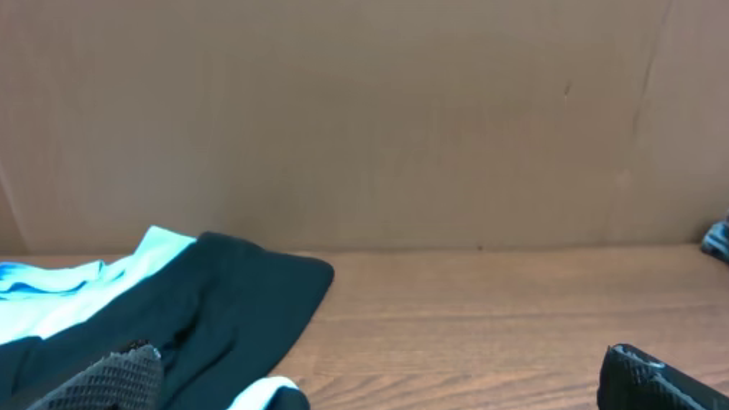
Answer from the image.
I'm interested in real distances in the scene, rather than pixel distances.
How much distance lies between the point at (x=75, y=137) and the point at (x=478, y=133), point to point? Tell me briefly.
Close to 495 millimetres.
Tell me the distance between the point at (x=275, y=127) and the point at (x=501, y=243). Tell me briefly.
Roughly 344 millimetres.
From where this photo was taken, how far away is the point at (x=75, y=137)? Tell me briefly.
The point at (x=75, y=137) sits about 578 millimetres away.
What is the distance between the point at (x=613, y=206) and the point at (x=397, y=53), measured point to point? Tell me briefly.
Estimated: 365 millimetres.
